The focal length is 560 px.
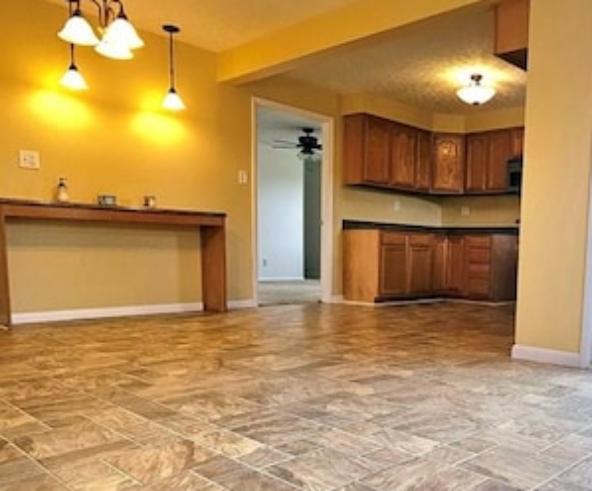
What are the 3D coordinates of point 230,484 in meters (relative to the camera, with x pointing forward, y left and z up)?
(1.55, 0.18, -0.68)

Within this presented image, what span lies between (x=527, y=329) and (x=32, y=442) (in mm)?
2659

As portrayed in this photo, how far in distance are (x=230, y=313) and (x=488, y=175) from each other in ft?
13.2

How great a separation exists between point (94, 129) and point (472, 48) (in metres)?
3.42

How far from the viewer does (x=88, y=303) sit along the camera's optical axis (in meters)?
5.30

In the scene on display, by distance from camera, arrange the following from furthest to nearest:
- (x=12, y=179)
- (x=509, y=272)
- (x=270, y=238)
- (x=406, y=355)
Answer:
1. (x=270, y=238)
2. (x=509, y=272)
3. (x=12, y=179)
4. (x=406, y=355)

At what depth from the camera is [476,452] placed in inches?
68.1

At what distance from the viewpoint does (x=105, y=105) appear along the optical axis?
540cm

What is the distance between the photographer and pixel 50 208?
4699mm

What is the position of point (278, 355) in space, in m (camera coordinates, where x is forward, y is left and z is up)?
(3.50, 0.09, -0.70)

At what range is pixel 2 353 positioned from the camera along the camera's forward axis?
11.8 ft

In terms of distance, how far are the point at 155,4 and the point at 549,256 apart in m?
3.65

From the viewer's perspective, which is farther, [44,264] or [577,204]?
[44,264]

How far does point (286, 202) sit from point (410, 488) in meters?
10.2

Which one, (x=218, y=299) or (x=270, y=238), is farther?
(x=270, y=238)

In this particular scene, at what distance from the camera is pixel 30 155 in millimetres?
5011

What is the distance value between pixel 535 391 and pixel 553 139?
1540mm

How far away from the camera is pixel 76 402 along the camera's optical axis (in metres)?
2.46

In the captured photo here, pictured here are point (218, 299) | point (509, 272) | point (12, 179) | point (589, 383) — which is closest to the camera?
point (589, 383)

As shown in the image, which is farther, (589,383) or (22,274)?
(22,274)

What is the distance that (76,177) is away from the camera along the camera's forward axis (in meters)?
5.23

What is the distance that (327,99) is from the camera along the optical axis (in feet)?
22.9

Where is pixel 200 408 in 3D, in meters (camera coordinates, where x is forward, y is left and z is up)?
(2.33, 0.38, -0.68)
